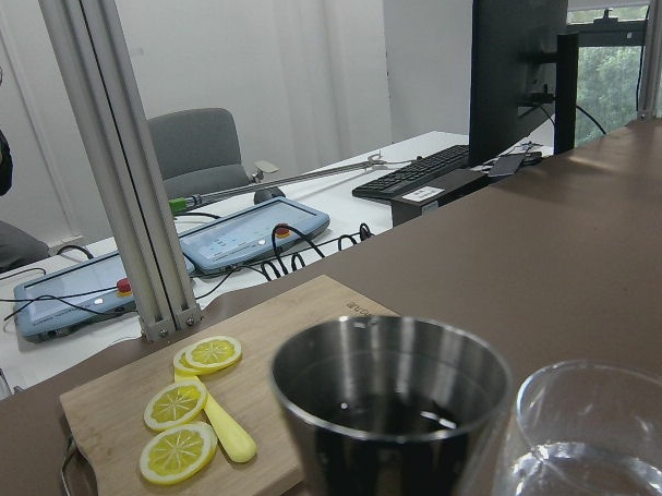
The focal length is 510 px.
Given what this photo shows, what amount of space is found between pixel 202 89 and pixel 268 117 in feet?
1.314

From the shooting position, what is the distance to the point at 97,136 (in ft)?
1.634

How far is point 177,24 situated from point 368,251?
6.822 feet

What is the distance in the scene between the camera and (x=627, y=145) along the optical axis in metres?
1.023

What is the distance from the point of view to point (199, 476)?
38.9 cm

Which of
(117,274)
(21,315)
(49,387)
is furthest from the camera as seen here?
(117,274)

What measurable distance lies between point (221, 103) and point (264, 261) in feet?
6.045

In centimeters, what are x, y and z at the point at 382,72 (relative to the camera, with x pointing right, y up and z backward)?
(23.4, 80.2, -231.0)

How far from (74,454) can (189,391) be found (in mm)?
110

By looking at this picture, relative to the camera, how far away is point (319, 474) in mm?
215

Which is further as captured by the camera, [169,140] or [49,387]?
[169,140]

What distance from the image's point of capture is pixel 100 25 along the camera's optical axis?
0.474 meters

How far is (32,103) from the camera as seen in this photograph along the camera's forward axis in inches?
83.24

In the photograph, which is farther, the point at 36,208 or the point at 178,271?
the point at 36,208

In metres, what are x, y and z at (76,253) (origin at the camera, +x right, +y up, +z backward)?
(-0.587, -0.013, -1.171)

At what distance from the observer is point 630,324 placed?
0.516 meters

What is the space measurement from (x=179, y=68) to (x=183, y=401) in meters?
2.287

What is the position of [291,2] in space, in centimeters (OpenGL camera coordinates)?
(-19.8, 123.6, -254.7)

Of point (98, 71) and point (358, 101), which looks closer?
point (98, 71)

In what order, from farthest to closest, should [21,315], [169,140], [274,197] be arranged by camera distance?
[169,140]
[274,197]
[21,315]

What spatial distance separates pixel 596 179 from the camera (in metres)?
0.883

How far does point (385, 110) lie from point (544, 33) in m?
1.357

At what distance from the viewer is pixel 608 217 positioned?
0.746 metres
